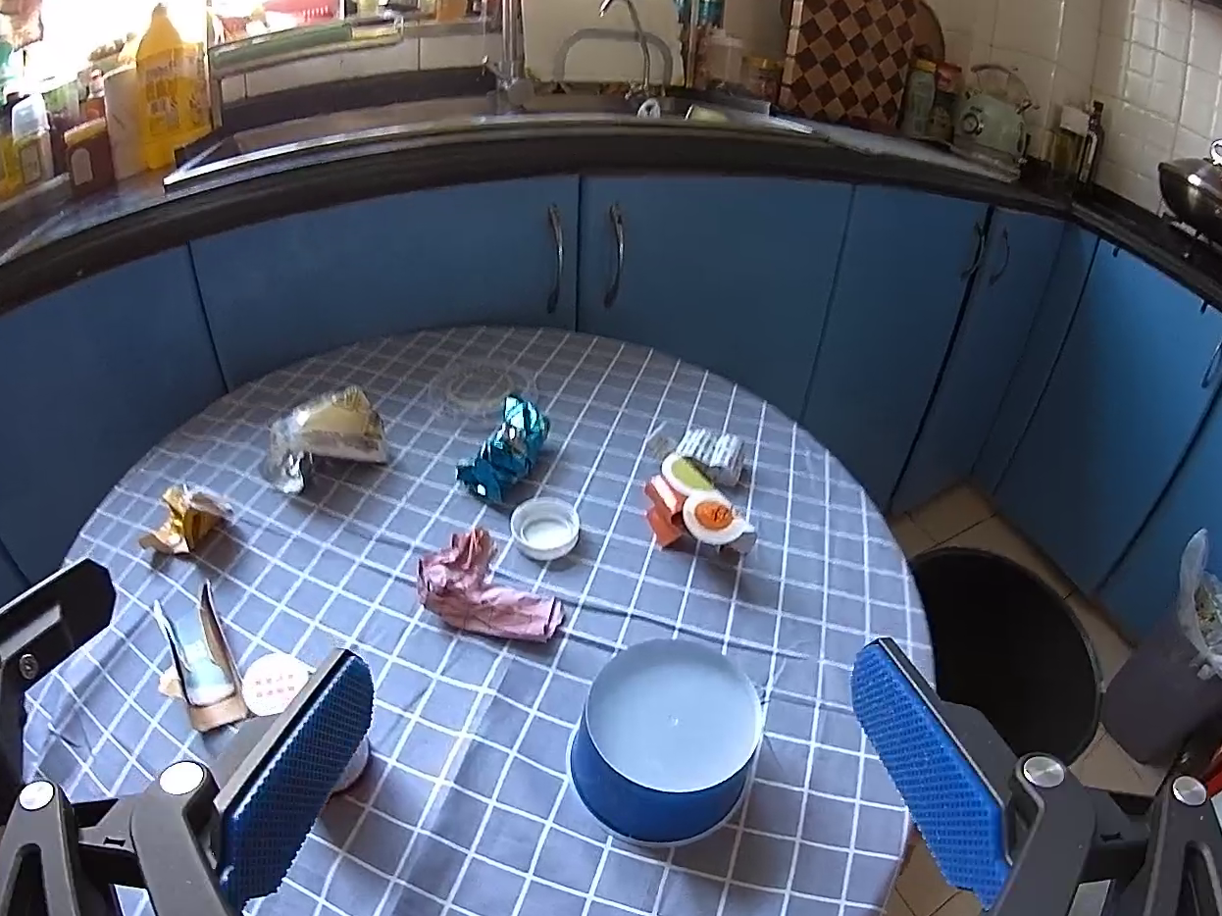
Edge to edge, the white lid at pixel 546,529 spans 4.2cm.
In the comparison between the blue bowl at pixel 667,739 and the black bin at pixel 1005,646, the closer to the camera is the blue bowl.
